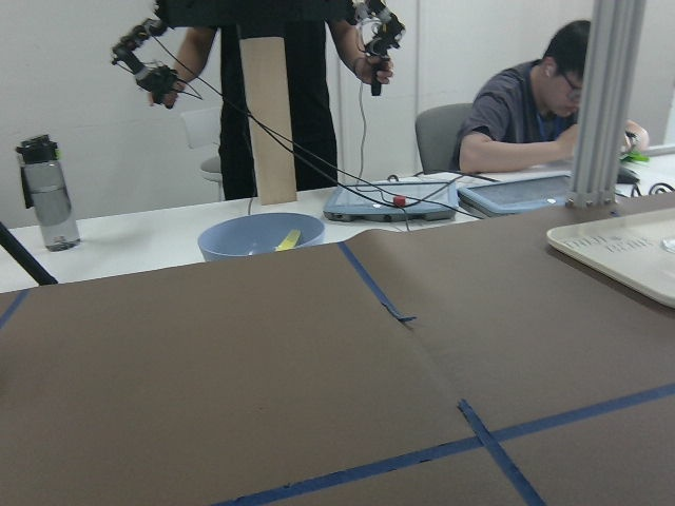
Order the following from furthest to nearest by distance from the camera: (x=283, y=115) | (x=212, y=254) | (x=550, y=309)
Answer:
(x=283, y=115), (x=212, y=254), (x=550, y=309)

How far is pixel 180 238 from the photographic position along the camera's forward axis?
3.240 ft

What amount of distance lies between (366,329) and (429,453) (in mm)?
149

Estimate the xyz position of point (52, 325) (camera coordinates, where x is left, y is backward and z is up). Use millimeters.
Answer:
(303, -519, -73)

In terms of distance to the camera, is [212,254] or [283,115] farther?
[283,115]

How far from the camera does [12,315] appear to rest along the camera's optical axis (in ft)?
1.800

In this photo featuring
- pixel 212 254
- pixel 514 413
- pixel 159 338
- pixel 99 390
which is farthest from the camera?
pixel 212 254

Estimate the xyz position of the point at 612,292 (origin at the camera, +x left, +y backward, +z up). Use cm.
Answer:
(-25.6, -45.8, -3.4)

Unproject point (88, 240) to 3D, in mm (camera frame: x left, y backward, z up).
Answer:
(528, -1035, 32)

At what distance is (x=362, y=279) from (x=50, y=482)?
1.068ft

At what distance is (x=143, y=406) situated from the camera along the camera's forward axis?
387 mm

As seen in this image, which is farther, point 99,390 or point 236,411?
point 99,390

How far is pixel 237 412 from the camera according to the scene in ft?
1.210

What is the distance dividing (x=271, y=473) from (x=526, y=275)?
0.324 metres

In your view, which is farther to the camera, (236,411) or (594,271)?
(594,271)

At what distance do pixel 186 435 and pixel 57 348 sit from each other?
20.9cm

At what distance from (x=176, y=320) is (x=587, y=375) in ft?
1.231

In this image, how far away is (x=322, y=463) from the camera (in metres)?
0.318

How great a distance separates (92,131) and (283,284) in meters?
1.742

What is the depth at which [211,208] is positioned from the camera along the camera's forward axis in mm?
1130

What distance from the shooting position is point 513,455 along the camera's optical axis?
30.6 cm

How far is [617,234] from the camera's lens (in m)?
0.562

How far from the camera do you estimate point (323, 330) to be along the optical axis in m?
0.454
